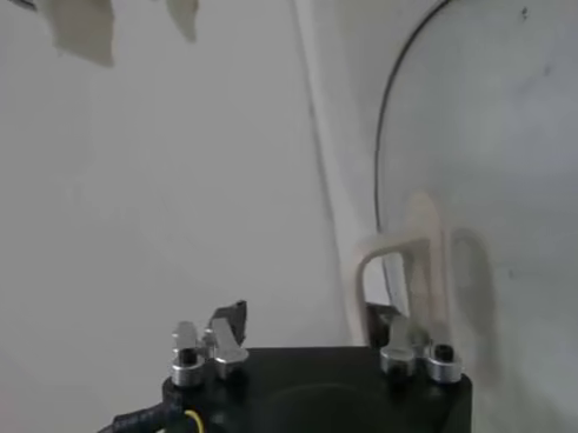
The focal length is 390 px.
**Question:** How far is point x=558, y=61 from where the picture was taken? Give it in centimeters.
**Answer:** Roughly 12.5 cm from the viewpoint.

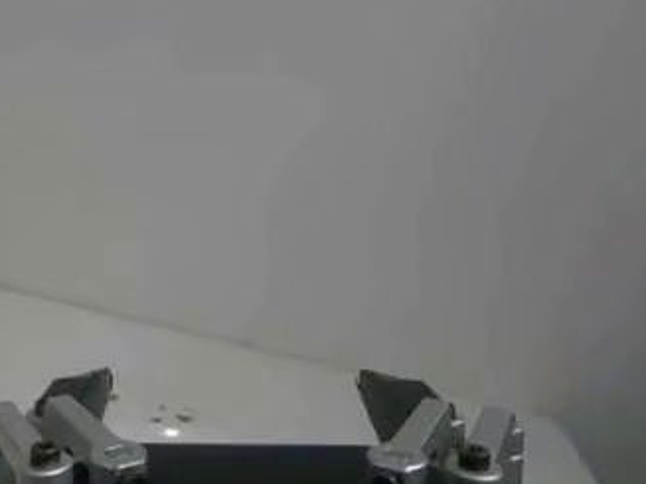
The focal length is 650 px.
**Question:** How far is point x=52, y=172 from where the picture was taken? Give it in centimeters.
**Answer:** Roughly 56.3 cm from the viewpoint.

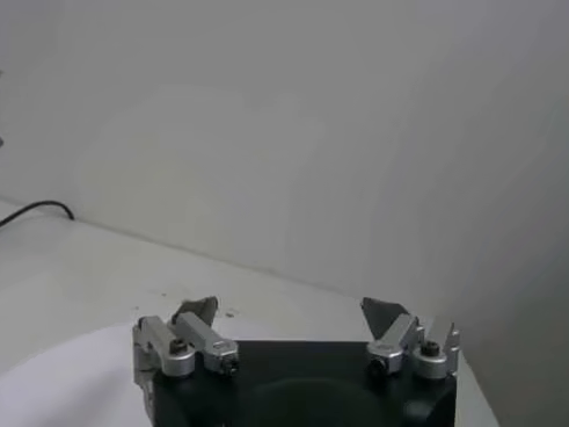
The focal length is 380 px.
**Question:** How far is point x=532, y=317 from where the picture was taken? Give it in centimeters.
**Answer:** Roughly 53.0 cm from the viewpoint.

